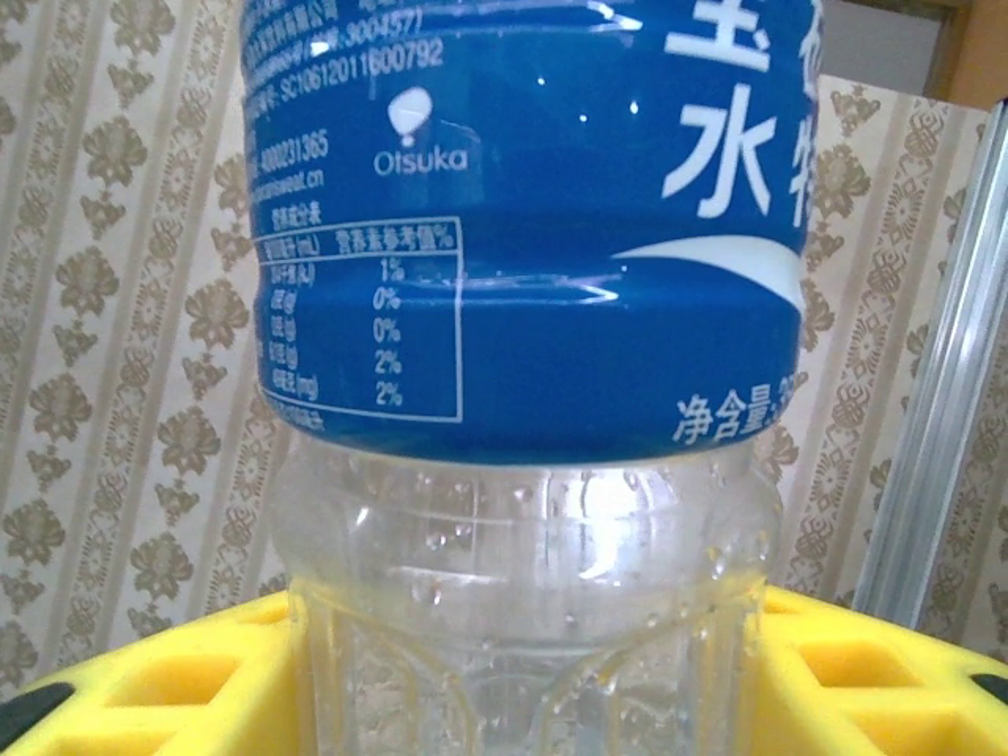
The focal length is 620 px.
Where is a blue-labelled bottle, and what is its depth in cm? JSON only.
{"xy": [529, 208], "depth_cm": 5.5}
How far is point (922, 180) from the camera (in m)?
0.588
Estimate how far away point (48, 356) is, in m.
0.631
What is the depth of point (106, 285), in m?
0.626
